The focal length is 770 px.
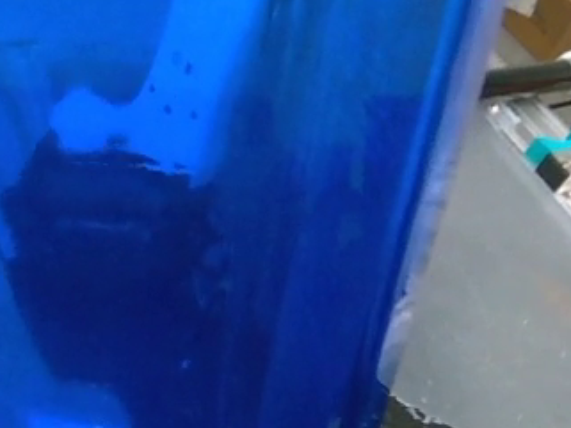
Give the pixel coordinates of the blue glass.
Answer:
(63, 171)

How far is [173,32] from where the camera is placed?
0.184 ft

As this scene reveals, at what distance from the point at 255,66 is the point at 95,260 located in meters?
0.021

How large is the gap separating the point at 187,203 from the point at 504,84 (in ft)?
2.872

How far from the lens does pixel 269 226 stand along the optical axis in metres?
0.066

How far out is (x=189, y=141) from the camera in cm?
6.1

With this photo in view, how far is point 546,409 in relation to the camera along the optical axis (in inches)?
25.12

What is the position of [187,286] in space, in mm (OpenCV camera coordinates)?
(-9, 6, 67)

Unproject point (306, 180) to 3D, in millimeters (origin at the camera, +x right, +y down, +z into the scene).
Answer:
(1, -3, 64)

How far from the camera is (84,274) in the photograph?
6.4cm

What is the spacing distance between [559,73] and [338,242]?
914 millimetres

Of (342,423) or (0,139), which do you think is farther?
(342,423)

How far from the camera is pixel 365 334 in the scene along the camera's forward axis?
0.238ft

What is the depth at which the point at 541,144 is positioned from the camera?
840 mm

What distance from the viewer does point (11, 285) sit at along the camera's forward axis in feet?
0.207

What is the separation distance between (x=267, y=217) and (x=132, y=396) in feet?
0.070
